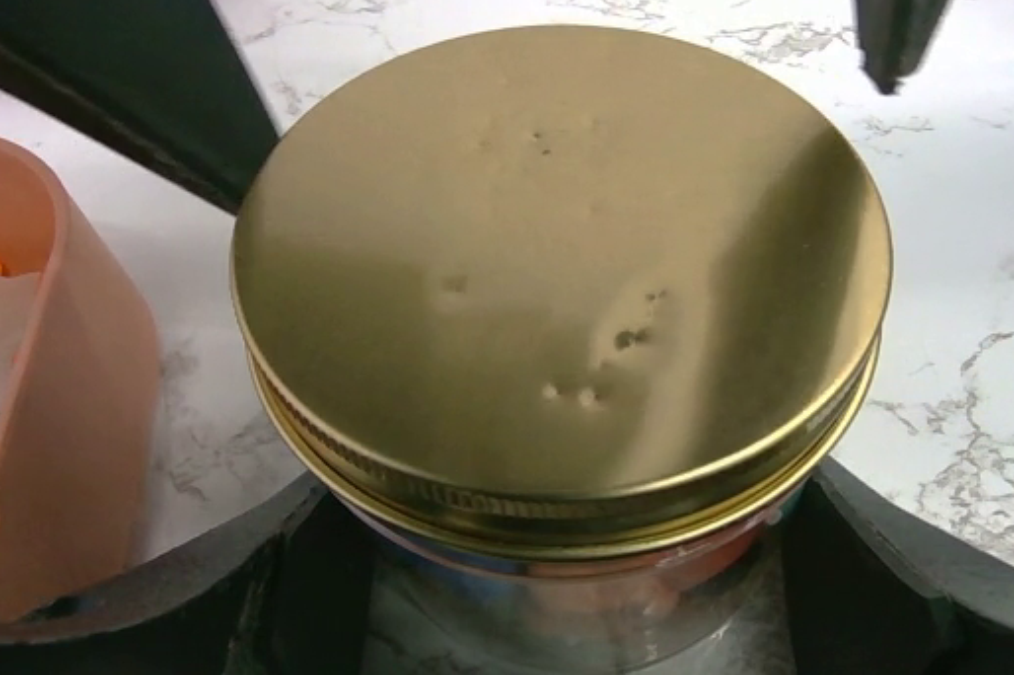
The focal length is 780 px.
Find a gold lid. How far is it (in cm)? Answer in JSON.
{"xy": [563, 273], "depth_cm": 9.1}
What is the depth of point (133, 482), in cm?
14.4
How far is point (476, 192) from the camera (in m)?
0.099
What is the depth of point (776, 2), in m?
0.243
